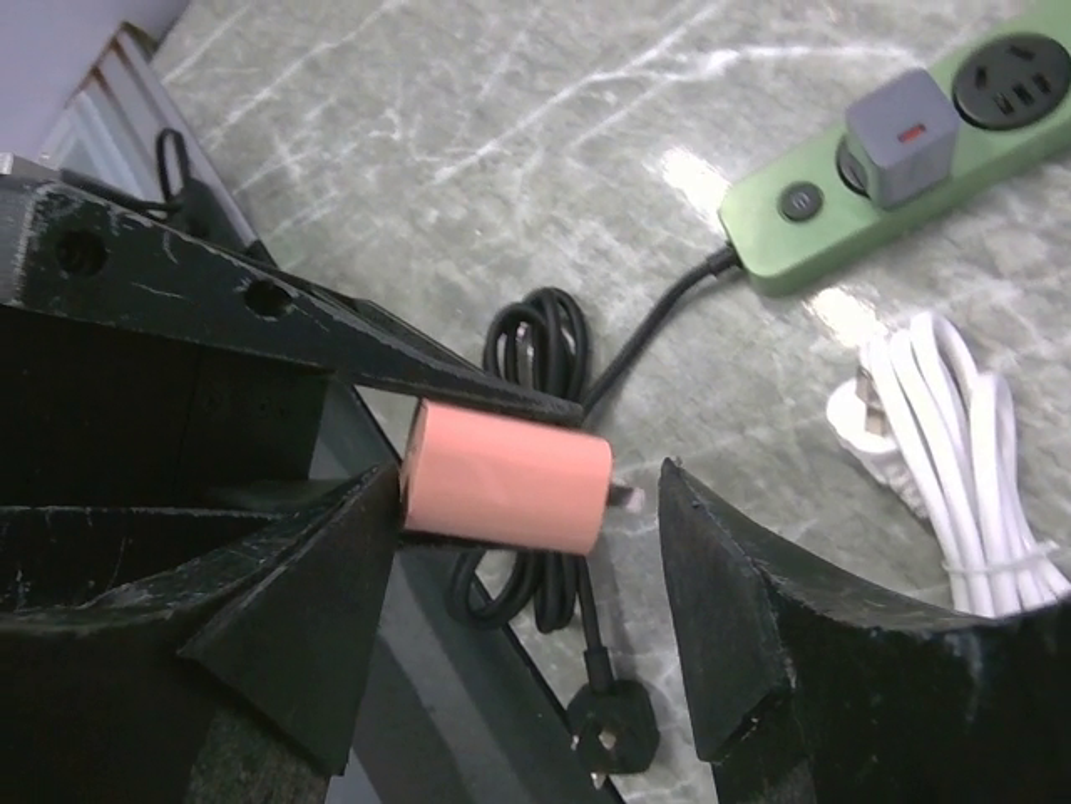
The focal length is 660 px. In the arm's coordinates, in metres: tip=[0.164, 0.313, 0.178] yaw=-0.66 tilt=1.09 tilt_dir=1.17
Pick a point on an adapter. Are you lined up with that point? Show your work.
Adapter: pixel (504, 478)
Where the gripper would land if lowered straight down: (524, 479)
Gap right in the image ≈ 0.002 m
Gap up in the image ≈ 0.000 m
Image right, in the arm's axes = (cos(yaw), sin(yaw)) = (cos(-0.66), sin(-0.66)) = (0.790, -0.613)
Image up, in the arm's axes = (-sin(yaw), cos(yaw)) = (0.613, 0.790)
Move = gap right · image right + gap up · image up = 0.002 · (0.790, -0.613) + 0.000 · (0.613, 0.790) = (0.002, -0.001) m
Goal = tip + move = (0.164, 0.313) + (0.002, -0.001) = (0.166, 0.312) m
Length of the move = √(0.002² + (-0.001)²) = 0.002 m
Lined up (within 0.02 m)? 0.002 < 0.02, so yes
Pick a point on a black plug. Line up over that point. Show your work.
Black plug: pixel (611, 737)
Where the gripper would land if lowered straight down: (524, 479)
Gap right in the image ≈ -0.037 m, ignoring height (the point only appears right of the landing spot because of the viewpoint)
Gap up in the image ≈ -0.102 m
Image right, in the arm's axes = (cos(yaw), sin(yaw)) = (cos(-0.66), sin(-0.66)) = (0.790, -0.613)
Image up, in the arm's axes = (-sin(yaw), cos(yaw)) = (0.613, 0.790)
Move = gap right · image right + gap up · image up = -0.037 · (0.790, -0.613) + (-0.102) · (0.613, 0.790) = (-0.092, -0.058) m
Goal = tip + move = (0.164, 0.313) + (-0.092, -0.058) = (0.072, 0.255) m
Length of the move = √((-0.092)² + (-0.058)²) = 0.109 m
Lined up before moving (within 0.02 m)? 0.109 ≥ 0.02, so no
